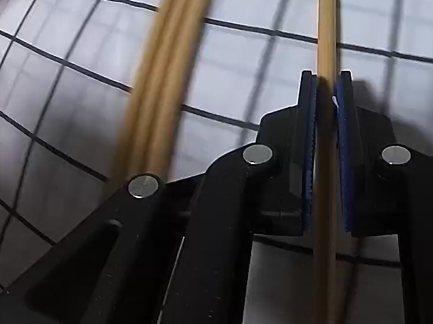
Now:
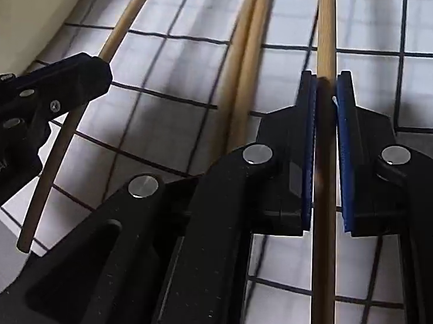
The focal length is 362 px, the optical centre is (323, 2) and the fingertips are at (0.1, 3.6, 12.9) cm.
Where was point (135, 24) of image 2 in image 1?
out of view
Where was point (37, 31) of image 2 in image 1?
out of view
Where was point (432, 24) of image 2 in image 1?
[432, 19]
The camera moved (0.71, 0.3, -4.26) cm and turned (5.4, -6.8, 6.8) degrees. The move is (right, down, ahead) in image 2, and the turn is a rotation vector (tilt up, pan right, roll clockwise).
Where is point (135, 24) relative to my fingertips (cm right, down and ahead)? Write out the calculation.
Same point in image 1: out of view, so can't triangulate
Depth ≈ 22.3 cm
Right of the camera ≈ -12.8 cm
Down from the camera ≈ 1.6 cm
From the fingertips = (right, down, depth) − fingertips = (-12.8, 1.6, 22.3) − (0.1, 3.6, 12.9) = (-12.9, -2.0, 9.4) cm
Between the fingers? no
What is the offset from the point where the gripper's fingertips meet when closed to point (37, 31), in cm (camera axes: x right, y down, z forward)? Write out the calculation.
Same point in image 1: out of view, so can't triangulate
Depth ≈ 20.7 cm
Right of the camera ≈ -21.4 cm
Down from the camera ≈ 2.2 cm
From the fingertips = (right, down, depth) − fingertips = (-21.4, 2.2, 20.7) − (0.1, 3.6, 12.9) = (-21.5, -1.4, 7.8) cm
Between the fingers? no
